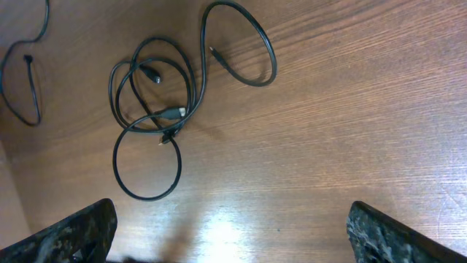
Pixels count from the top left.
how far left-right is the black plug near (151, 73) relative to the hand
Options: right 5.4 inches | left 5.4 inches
left 5.4 inches
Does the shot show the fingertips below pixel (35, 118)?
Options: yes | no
yes
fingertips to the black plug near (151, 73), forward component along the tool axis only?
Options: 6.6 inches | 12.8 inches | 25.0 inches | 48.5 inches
12.8 inches
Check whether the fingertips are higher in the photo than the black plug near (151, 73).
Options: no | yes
no
